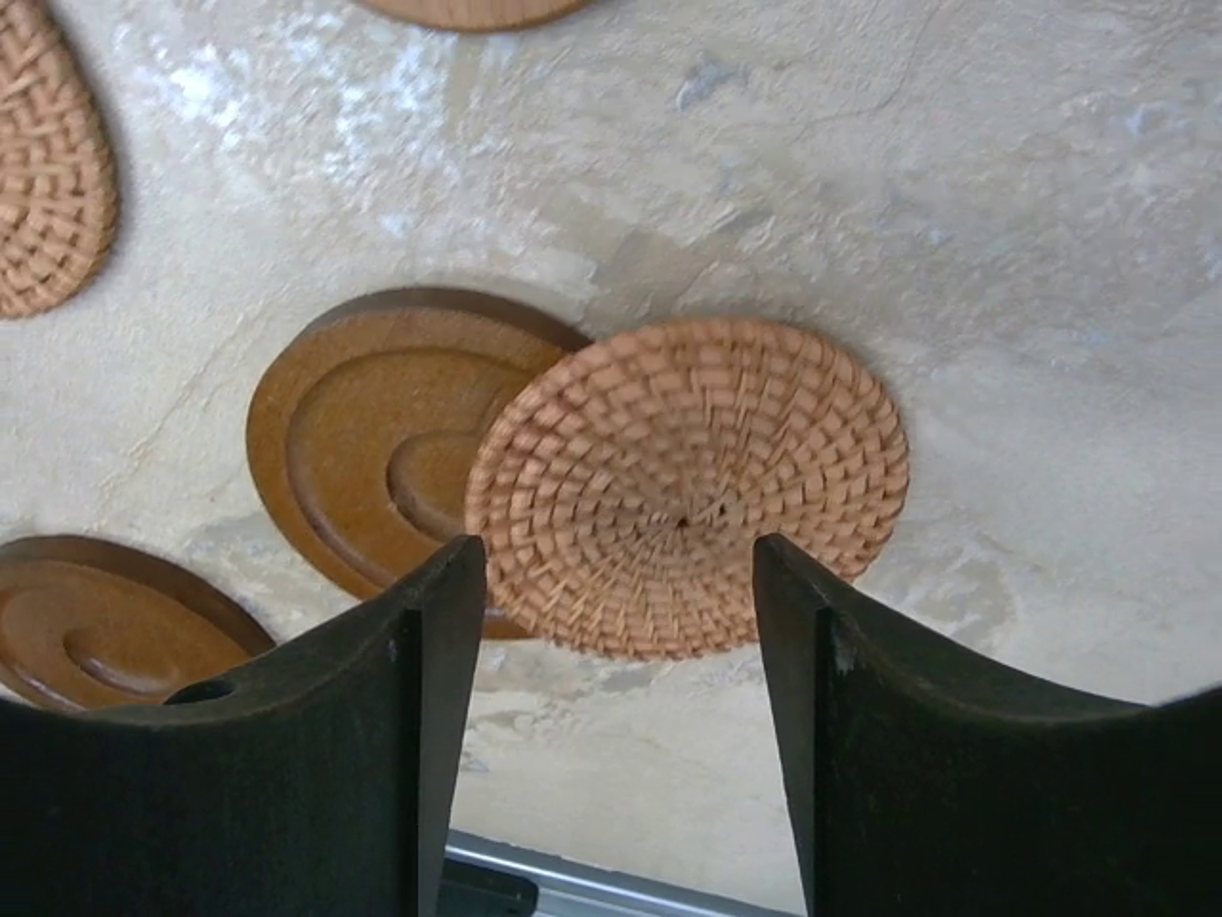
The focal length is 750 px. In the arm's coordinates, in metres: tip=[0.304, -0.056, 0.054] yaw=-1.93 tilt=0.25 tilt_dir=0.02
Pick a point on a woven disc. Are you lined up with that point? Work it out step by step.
Woven disc: at (680, 440)
Where the gripper would land: (629, 473)
Gap right in the picture ≈ 0.011 m
Gap up in the picture ≈ 0.008 m
Picture right, in the arm's axes = (cos(yaw), sin(yaw)) = (cos(-1.93), sin(-1.93)) = (-0.352, -0.936)
Picture up, in the arm's axes = (-sin(yaw), cos(yaw)) = (0.936, -0.352)
Move = gap right · picture right + gap up · picture up = 0.011 · (-0.352, -0.936) + 0.008 · (0.936, -0.352) = (0.004, -0.013) m
Goal = tip + move = (0.304, -0.056) + (0.004, -0.013) = (0.308, -0.069) m
Distance to move = √(0.004² + (-0.013)²) = 0.014 m
Lined up (within 0.02 m)? 0.014 < 0.02, so yes
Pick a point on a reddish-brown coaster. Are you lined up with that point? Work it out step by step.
Reddish-brown coaster: at (371, 415)
Where the gripper would land: (629, 473)
Gap right in the picture ≈ -0.063 m
Gap up in the picture ≈ 0.004 m
Picture right, in the arm's axes = (cos(yaw), sin(yaw)) = (cos(-1.93), sin(-1.93)) = (-0.352, -0.936)
Picture up, in the arm's axes = (-sin(yaw), cos(yaw)) = (0.936, -0.352)
Move = gap right · picture right + gap up · picture up = -0.063 · (-0.352, -0.936) + 0.004 · (0.936, -0.352) = (0.026, 0.058) m
Goal = tip + move = (0.304, -0.056) + (0.026, 0.058) = (0.330, 0.002) m
Distance to move = √(0.026² + 0.058²) = 0.064 m
Lined up (within 0.02 m)? 0.064 ≥ 0.02, so no
